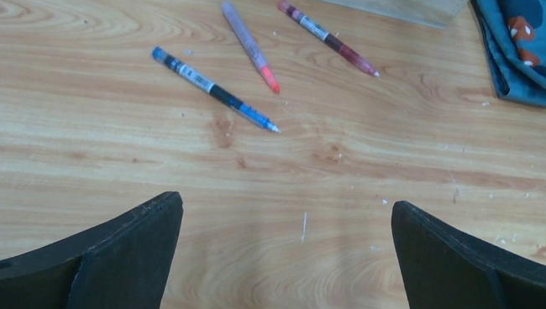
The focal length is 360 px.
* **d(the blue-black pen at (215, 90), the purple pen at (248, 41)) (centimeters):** 6
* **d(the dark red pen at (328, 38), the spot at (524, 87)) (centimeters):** 20
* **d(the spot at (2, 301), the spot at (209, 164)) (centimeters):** 21
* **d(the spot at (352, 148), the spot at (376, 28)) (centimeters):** 15
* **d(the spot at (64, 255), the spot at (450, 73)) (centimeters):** 38
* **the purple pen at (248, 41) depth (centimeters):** 32
